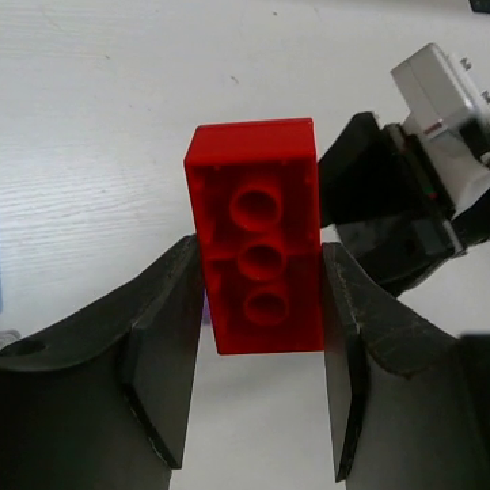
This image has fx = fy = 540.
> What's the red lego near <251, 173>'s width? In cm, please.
3
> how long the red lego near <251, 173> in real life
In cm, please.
7
